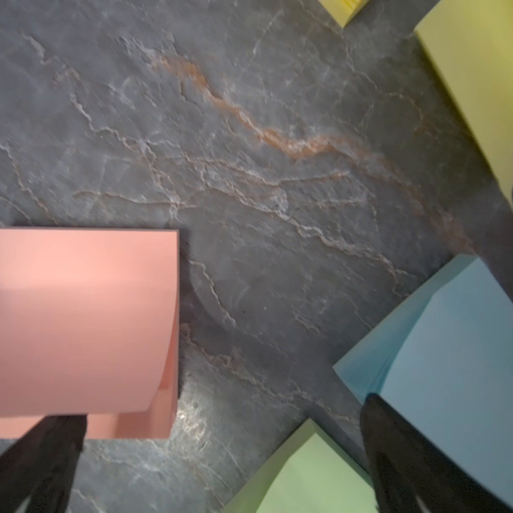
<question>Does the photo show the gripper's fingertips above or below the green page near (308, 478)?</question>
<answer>above</answer>
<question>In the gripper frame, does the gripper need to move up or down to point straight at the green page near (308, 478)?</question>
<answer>down</answer>
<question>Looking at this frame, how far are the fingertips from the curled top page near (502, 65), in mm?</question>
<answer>176 mm</answer>
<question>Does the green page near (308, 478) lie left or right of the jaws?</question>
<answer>right</answer>
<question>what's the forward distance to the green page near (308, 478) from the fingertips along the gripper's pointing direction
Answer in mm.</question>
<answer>9 mm</answer>
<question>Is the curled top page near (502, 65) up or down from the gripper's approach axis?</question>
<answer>up</answer>
